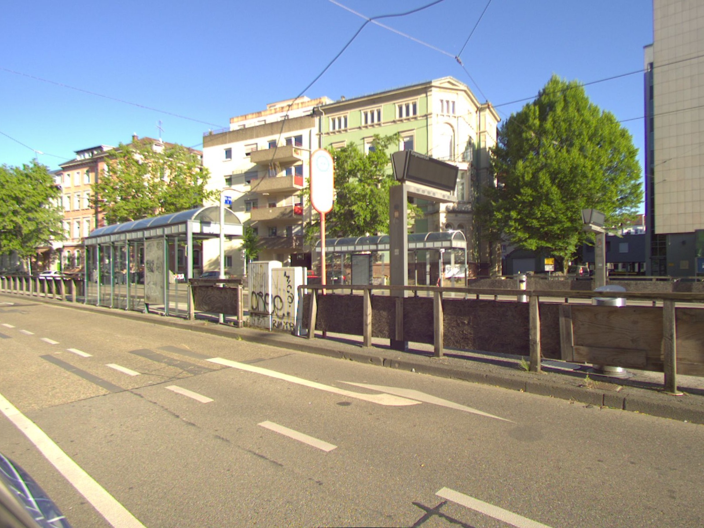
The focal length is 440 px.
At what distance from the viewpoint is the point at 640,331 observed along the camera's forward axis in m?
4.69

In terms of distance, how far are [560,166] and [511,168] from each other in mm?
6047

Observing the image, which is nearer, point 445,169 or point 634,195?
point 445,169

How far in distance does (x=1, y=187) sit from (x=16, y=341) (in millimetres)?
58360

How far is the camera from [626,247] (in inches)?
2467

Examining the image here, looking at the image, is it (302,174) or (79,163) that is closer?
(302,174)

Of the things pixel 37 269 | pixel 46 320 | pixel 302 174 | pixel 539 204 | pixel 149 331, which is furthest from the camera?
pixel 37 269

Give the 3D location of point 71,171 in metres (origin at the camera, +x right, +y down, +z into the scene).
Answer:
(-38.13, -12.24, 61.36)

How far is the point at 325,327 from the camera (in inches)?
323

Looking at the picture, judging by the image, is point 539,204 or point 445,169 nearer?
point 445,169

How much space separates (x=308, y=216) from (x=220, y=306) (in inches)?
1232

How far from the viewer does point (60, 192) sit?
62810mm

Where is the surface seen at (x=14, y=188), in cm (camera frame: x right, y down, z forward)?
(-4046, -881, 5426)

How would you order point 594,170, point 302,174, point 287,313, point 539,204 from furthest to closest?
1. point 302,174
2. point 539,204
3. point 594,170
4. point 287,313

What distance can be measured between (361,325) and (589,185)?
2514cm

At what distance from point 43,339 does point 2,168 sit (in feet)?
196

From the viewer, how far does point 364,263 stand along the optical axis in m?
23.0

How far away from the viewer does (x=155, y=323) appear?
11.8 metres

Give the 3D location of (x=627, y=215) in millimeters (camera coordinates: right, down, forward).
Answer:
(20827, -3545, 32365)

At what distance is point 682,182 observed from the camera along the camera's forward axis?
31.8 metres

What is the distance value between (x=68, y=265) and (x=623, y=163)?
220ft

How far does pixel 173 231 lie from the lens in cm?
1215

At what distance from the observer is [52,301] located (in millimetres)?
19959
